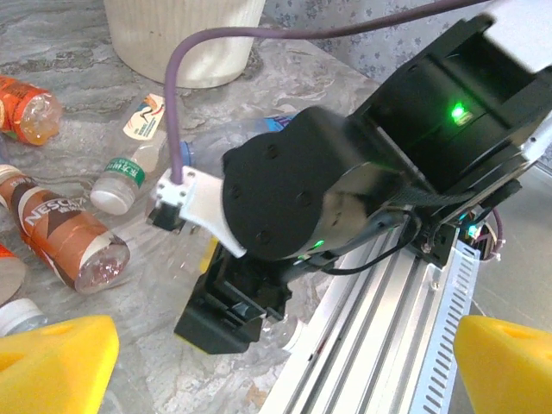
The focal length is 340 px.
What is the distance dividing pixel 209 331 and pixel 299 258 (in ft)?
0.281

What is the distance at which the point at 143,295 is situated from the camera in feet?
1.090

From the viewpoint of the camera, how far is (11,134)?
1.189ft

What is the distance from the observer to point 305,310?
14.66 inches

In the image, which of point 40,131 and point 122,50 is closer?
point 40,131

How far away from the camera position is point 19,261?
0.922 feet

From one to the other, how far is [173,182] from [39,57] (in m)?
0.421

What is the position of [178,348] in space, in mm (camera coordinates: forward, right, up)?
(314, -95, -132)

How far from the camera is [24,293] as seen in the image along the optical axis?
30.4 centimetres

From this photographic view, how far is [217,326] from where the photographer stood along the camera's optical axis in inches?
9.43

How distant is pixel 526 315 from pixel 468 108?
1.395 ft

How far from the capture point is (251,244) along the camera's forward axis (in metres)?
0.154

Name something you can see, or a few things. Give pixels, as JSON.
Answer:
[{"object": "purple cable", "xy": [172, 107]}, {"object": "green-labelled clear bottle", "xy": [129, 168]}]

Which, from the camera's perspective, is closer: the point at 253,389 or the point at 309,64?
the point at 253,389

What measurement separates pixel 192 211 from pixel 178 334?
0.097 metres

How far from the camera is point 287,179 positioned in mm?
143

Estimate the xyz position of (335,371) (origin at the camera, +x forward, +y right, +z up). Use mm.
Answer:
(344, 57, -168)

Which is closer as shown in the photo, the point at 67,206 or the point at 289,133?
the point at 289,133
